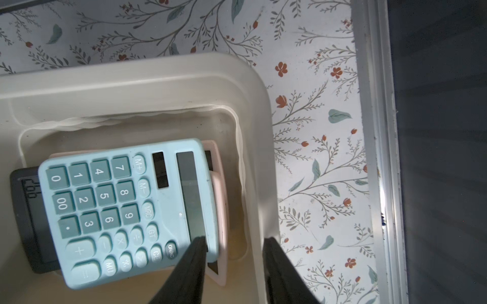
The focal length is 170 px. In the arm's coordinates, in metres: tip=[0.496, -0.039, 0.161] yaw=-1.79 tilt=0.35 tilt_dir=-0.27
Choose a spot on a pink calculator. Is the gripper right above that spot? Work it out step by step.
Pink calculator: at (223, 200)
Spot straight below the gripper: (235, 173)
Error right in the image: about -0.012 m
Error up in the image: about -0.006 m
Image right, in the arm's axes = (cos(yaw), sin(yaw)) = (cos(-1.79), sin(-1.79)) = (-0.217, -0.976)
Image up, in the arm's axes = (-sin(yaw), cos(yaw)) = (0.976, -0.217)
Move = error right * image right + error up * image up = -0.012 * (-0.217, -0.976) + (-0.006) * (0.976, -0.217) = (-0.003, 0.013) m
Goal = tip + move = (0.496, -0.039) + (-0.003, 0.013) = (0.493, -0.026) m
Length of the move = sqrt((-0.003)^2 + 0.013^2) = 0.013 m
Lined up (within 0.02 m)? 0.013 < 0.02, so yes
